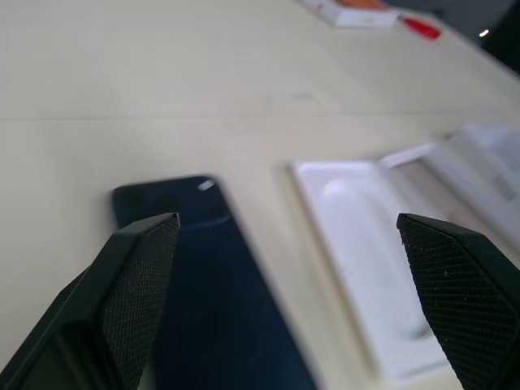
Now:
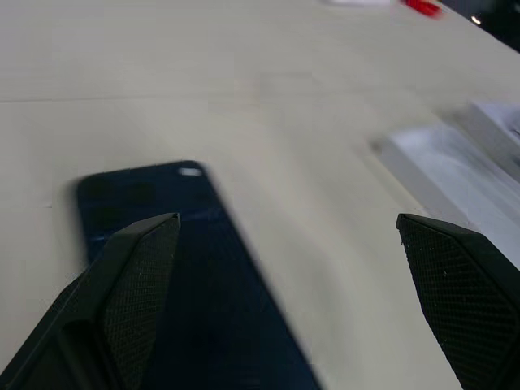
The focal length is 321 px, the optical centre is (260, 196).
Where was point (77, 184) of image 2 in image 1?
[112, 194]
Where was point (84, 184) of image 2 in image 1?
[118, 194]
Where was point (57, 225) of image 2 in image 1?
[97, 228]
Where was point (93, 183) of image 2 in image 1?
[126, 193]
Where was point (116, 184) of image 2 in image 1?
[145, 195]
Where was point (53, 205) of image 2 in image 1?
[93, 212]
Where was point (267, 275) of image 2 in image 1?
[270, 276]
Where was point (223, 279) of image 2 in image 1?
[233, 278]
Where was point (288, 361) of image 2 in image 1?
[285, 345]
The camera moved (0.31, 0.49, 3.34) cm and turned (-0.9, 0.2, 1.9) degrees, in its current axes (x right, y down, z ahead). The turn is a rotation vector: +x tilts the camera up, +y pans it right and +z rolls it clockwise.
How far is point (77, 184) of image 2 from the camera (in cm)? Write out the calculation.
In image 1: (112, 194)
Lens distortion: small
Corrected for the turn = (112, 194) rotated by (0.9, -0.2, -1.9) degrees = (111, 194)
Parallax in x = 111 − 77 = 34 px
Pixels from centre = 111 − 260 = -149 px
Depth = (focal length × move right − pixels from centre × move ahead) ÷ parallax = (321 × 0.31 − (-149) × 3.34) ÷ 34 = (99.51 − (-497.66)) ÷ 34 = 597.17 ÷ 34 = 17.6 cm
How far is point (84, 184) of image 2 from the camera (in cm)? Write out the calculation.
In image 1: (118, 194)
Lens distortion: small
Corrected for the turn = (118, 194) rotated by (0.9, -0.2, -1.9) degrees = (117, 194)
Parallax in x = 117 − 84 = 33 px
Pixels from centre = 117 − 260 = -143 px
Depth = (focal length × move right − pixels from centre × move ahead) ÷ parallax = (321 × 0.31 − (-143) × 3.34) ÷ 33 = (99.51 − (-477.62)) ÷ 33 = 577.13 ÷ 33 = 17.5 cm
